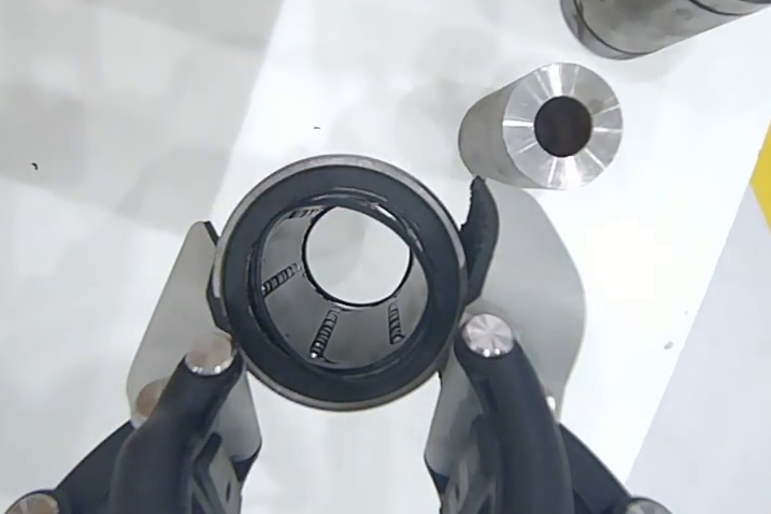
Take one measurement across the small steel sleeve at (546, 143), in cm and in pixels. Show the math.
True size ≈ 3.6 cm
Endpoints: (515, 79), (569, 188)
Size in pixels = √((569 - 515)² + (188 - 79)²) = 122 px
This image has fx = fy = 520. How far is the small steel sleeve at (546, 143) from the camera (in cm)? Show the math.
Depth = focal length × true size / size in pixels = 520 × 3.6 / 122 = 15.3 cm
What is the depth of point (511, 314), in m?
0.089
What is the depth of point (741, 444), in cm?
85.0
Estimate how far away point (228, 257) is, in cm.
9.6
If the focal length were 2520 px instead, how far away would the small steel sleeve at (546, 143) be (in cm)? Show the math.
Depth = focal length × true size / size in pixels = 2520 × 3.6 / 122 = 74.4 cm
